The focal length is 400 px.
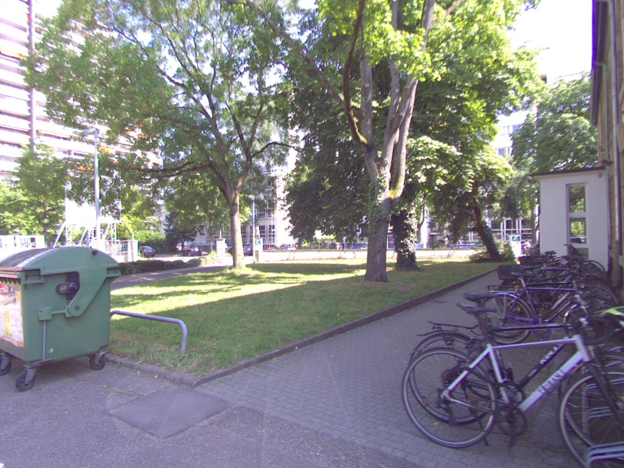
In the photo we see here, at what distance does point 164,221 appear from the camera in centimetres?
6864

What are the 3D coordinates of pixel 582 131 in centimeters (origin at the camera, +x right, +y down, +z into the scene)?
(1818, -675, 2859)

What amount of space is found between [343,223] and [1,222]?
187 ft

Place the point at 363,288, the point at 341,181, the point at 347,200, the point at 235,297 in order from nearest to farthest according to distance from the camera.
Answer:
the point at 235,297, the point at 363,288, the point at 347,200, the point at 341,181

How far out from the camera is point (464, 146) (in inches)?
816

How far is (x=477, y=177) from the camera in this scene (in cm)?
1998

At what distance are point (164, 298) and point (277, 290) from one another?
2963mm

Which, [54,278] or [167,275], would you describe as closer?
[54,278]

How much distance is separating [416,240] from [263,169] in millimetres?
10076

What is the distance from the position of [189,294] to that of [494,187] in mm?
16619

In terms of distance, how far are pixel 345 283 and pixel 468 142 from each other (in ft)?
33.9

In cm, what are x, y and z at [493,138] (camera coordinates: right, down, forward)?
(902, -464, 2084)

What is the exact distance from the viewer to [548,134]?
3499cm

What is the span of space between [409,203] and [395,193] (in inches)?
156

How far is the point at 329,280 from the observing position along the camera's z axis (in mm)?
13356

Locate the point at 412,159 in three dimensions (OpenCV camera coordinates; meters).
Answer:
(3.60, -2.62, 14.81)

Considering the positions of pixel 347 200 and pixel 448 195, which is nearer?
pixel 347 200

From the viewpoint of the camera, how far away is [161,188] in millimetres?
21690

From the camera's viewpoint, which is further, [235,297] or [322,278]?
[322,278]

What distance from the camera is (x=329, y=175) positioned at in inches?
855

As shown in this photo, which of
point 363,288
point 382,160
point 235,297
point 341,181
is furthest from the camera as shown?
point 341,181

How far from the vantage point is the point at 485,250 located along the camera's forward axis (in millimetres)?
29074

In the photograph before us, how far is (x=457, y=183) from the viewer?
72.0ft
